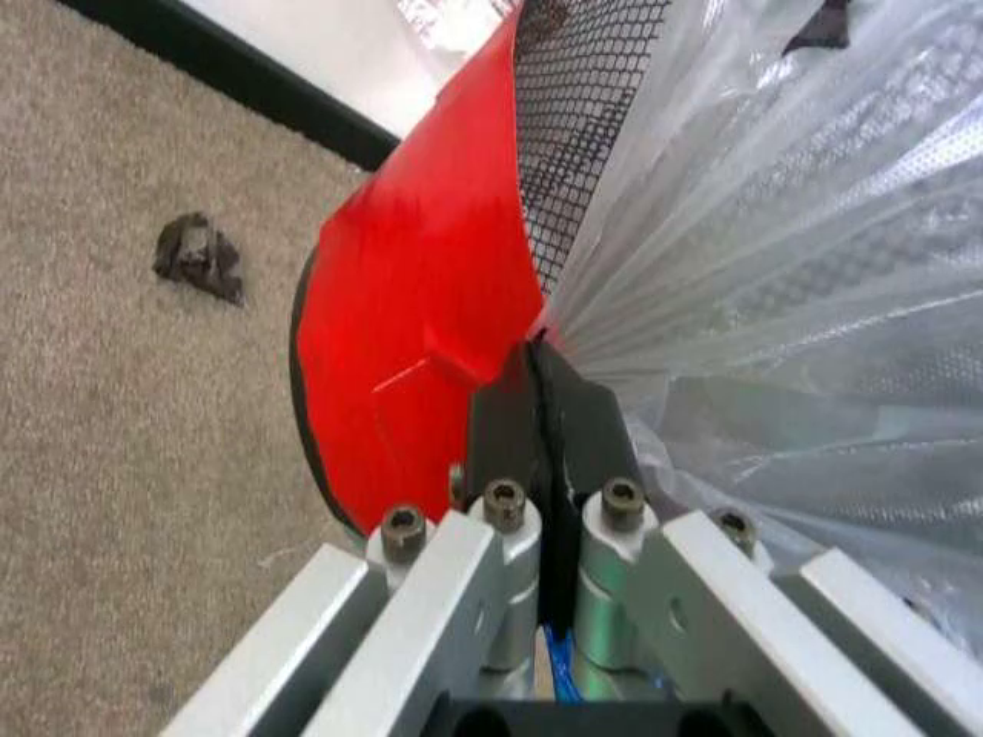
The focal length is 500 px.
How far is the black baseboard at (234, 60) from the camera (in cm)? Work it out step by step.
Physical span ≈ 4.6 cm
Edge pixels: (219, 89), (244, 43)
Apparent span = √((244 − 219)² + (89 − 43)²) = 52 px
Depth = focal length × physical span ÷ apparent span = 500 × 4.6 ÷ 52 = 44.2 cm
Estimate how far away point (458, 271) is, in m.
0.169
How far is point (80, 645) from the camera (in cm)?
30.1
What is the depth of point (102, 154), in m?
0.387
